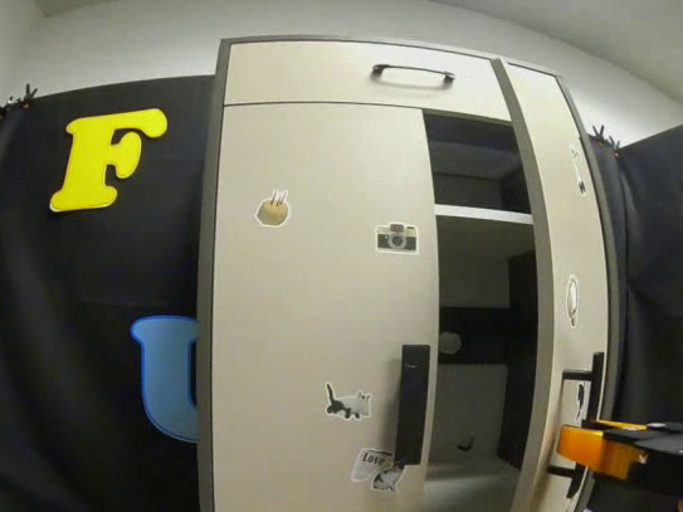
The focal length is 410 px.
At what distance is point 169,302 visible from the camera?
78.8 centimetres

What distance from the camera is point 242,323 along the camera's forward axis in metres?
0.42

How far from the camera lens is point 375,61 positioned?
52.6cm

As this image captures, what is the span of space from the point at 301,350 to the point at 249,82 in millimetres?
406

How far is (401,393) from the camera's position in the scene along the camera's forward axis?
0.39 m

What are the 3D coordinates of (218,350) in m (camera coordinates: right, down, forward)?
(-0.135, 0.116, 0.415)

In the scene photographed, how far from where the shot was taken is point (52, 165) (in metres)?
0.79

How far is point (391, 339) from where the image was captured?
0.43 meters

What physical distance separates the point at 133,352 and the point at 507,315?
792mm

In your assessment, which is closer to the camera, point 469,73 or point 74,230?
point 469,73

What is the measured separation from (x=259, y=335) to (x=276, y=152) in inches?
9.79

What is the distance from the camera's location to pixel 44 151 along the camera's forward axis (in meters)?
0.80

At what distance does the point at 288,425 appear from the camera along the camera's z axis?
1.325 feet

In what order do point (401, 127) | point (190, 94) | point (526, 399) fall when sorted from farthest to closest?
point (190, 94)
point (526, 399)
point (401, 127)

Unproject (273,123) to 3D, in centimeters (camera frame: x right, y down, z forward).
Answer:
(-7.8, -19.4, 48.5)

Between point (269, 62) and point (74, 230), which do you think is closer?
point (269, 62)

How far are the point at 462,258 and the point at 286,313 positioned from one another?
0.47 meters

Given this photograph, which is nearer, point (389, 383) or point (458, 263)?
point (389, 383)

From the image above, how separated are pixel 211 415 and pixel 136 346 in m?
0.46

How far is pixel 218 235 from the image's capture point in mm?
444

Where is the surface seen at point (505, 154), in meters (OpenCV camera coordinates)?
(0.285, -0.209, 0.641)

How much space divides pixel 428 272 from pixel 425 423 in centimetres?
18.9

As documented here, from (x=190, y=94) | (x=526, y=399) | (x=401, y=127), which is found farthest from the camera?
(x=190, y=94)
